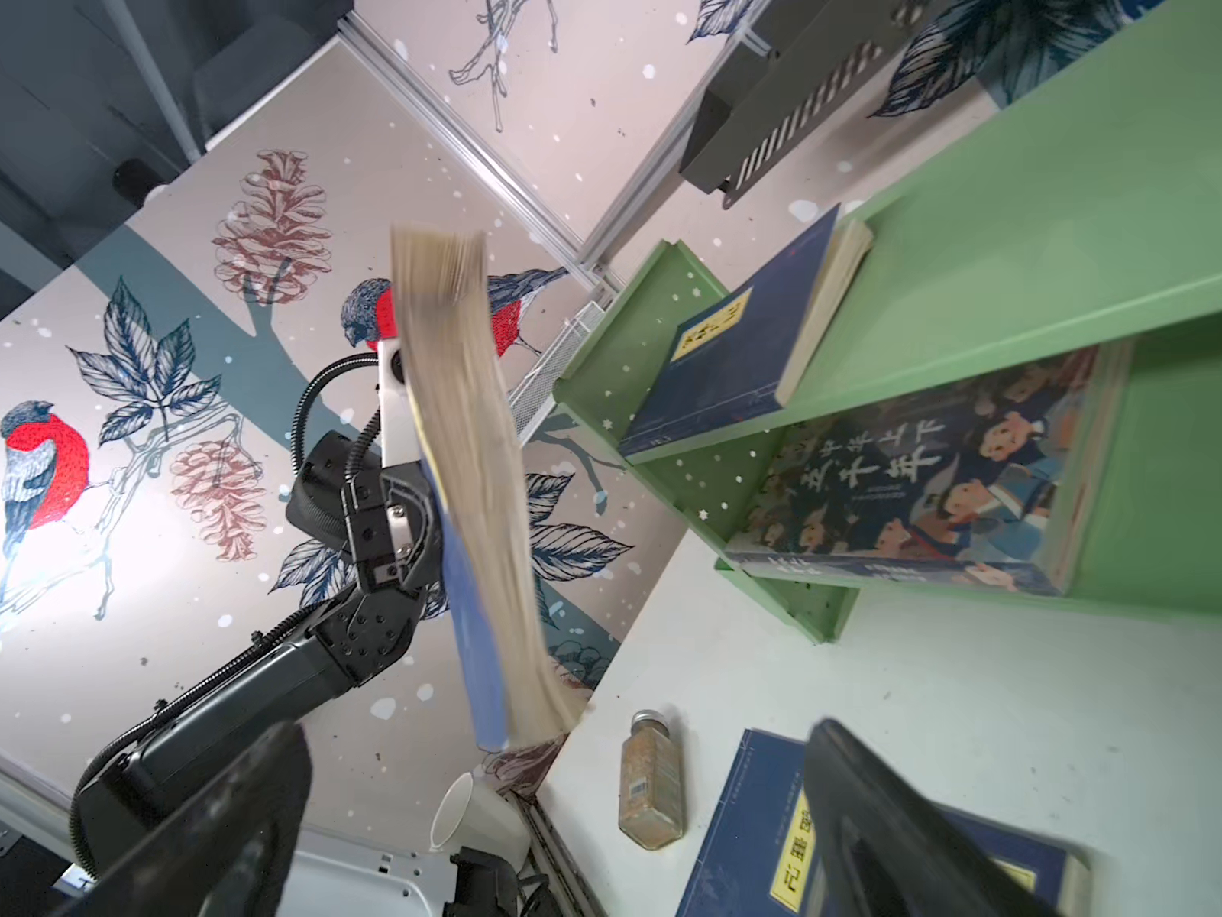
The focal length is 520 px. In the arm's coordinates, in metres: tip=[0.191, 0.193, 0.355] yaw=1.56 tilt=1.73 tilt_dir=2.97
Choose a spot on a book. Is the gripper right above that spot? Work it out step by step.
Book: at (730, 374)
Spot straight below the gripper: below the image
Gap right in the image: about 0.104 m
Gap up in the image: about 0.245 m
Image right, in the arm's axes = (cos(yaw), sin(yaw)) = (cos(1.56), sin(1.56)) = (0.011, 1.000)
Image up, in the arm's axes = (-sin(yaw), cos(yaw)) = (-1.000, 0.011)
Move = gap right * image right + gap up * image up = 0.104 * (0.011, 1.000) + 0.245 * (-1.000, 0.011) = (-0.244, 0.107) m
New position = tip + move = (0.191, 0.193) + (-0.244, 0.107) = (-0.053, 0.300) m
Distance to move = sqrt((-0.244)^2 + 0.107^2) = 0.266 m
Lined up (within 0.02 m)? 0.266 >= 0.02, so no
